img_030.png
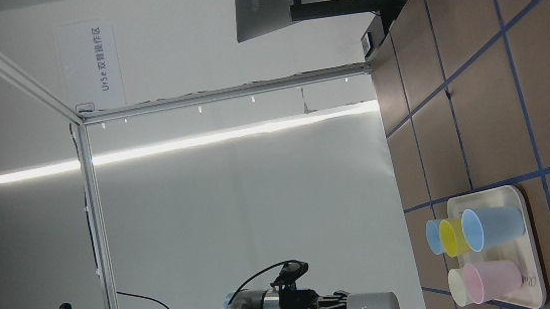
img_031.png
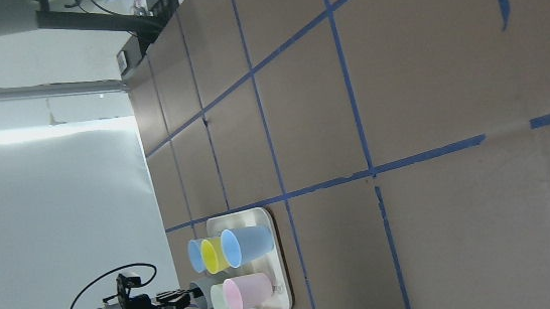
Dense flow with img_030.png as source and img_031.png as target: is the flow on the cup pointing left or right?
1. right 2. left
2. left

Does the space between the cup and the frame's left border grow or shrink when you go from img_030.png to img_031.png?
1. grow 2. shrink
2. shrink

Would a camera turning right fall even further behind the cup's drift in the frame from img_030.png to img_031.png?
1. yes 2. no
1. yes

